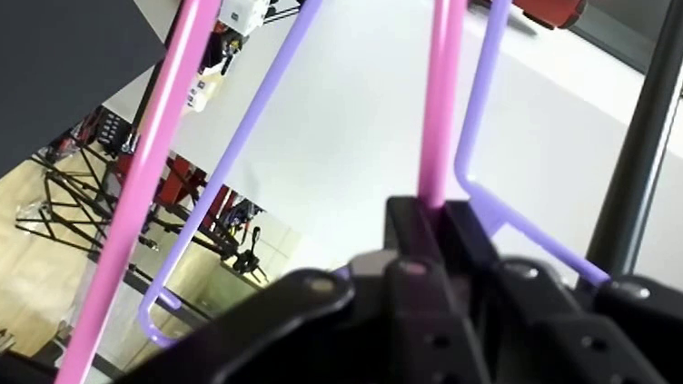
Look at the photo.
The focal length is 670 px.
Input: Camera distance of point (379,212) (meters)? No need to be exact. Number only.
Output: 2.58
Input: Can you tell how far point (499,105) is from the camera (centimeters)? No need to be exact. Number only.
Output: 227
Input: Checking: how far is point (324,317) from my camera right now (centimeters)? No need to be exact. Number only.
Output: 11
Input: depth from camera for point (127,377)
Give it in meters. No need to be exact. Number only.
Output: 0.09
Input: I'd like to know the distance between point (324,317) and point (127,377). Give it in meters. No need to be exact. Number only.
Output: 0.03
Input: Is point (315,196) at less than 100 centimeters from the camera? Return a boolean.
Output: false
